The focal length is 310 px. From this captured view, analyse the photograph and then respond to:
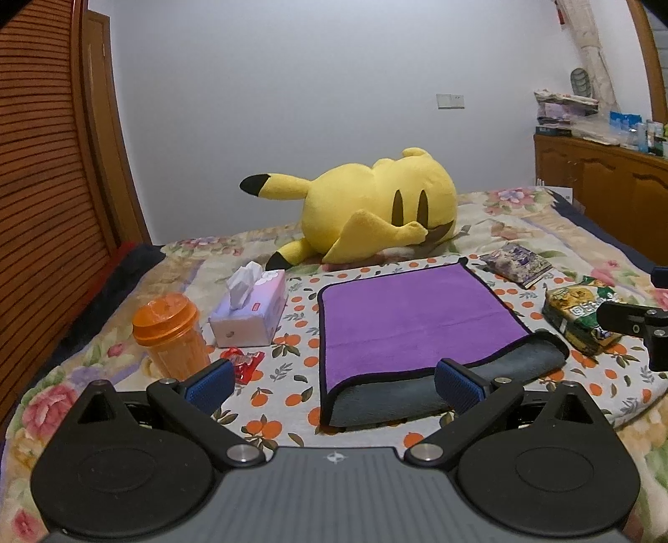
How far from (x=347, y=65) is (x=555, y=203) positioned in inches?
49.91

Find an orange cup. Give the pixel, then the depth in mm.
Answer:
[171,334], 283 mm

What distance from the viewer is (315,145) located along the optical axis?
1.59m

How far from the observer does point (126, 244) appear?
2.606ft

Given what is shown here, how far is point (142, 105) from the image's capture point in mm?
1370

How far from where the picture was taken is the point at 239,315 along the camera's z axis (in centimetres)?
43.3

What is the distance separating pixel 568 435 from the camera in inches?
2.14

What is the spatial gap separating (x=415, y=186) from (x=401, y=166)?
72 millimetres

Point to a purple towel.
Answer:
[404, 318]

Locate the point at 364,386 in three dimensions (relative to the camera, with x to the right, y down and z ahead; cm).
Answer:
(2.8, 9.7, 30.0)

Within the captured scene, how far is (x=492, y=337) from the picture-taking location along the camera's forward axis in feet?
1.25

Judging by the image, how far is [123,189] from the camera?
1.47 meters

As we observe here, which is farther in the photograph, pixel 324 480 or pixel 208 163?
pixel 208 163

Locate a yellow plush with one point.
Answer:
(375, 213)

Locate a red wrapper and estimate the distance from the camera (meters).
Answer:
(244,364), 0.402 meters

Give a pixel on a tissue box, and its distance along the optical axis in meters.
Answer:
[250,313], 0.432 meters

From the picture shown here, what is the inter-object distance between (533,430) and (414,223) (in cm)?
63.1

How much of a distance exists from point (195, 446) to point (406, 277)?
0.54 metres

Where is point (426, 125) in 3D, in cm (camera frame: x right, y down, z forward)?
(50.7, -93.5, 154.3)

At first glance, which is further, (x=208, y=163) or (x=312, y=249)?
(x=208, y=163)

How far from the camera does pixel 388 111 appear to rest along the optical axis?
1508 mm

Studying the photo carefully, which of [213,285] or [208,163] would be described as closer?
[213,285]
